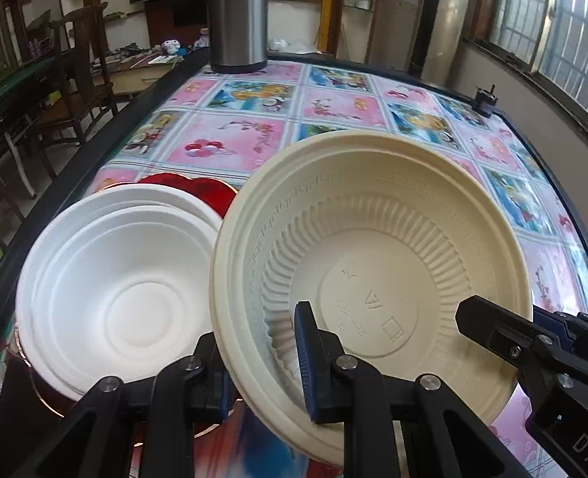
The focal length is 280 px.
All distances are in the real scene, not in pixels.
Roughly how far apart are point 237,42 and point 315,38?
77.47 inches

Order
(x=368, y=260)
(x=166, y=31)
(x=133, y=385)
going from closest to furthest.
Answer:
(x=133, y=385) < (x=368, y=260) < (x=166, y=31)

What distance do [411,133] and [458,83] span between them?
201.4cm

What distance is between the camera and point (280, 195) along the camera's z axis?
0.118m

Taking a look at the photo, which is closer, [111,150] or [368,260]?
[368,260]

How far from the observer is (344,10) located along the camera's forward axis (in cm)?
161.5

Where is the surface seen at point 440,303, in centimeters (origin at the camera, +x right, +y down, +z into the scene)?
(8.1, 3.5, 13.6)

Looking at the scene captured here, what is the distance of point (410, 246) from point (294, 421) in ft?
0.376

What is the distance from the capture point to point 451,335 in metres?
0.124

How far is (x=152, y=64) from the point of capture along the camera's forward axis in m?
1.679

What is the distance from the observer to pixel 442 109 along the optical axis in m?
0.484

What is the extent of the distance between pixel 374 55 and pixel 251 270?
7.963 feet

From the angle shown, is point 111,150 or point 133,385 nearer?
point 133,385

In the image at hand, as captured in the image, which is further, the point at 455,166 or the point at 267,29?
the point at 267,29

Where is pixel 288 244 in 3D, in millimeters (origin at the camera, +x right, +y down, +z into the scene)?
(-3, 2, 130)

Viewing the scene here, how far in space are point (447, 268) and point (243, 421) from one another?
15.4 cm

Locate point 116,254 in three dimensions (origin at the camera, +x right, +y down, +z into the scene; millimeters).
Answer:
(-122, 11, 163)

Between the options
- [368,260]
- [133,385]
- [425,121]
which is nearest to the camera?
[133,385]

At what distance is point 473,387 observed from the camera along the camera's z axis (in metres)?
0.095

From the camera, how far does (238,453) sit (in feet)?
0.439

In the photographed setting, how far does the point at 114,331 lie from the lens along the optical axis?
0.492 ft

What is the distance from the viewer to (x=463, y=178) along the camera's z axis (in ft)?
0.413

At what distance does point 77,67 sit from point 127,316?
1390 mm
